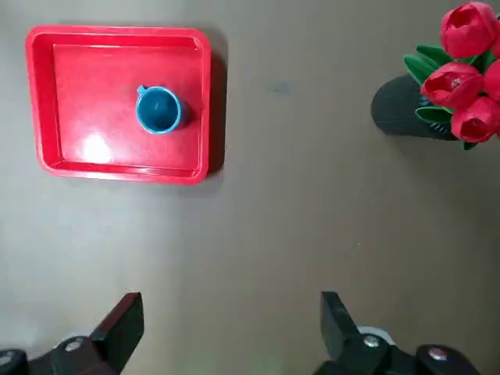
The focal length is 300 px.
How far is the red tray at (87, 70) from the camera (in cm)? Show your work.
Physical size ≈ 32.8 cm
Edges: (32, 101), (208, 106)
Size in pixels = √((208 - 32)² + (106 - 101)²) = 176 px
Distance = focal length × physical size / size in pixels = 300 × 32.8 / 176 = 55.9 cm
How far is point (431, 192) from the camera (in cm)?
54.1
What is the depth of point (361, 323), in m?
0.61
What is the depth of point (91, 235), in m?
0.62
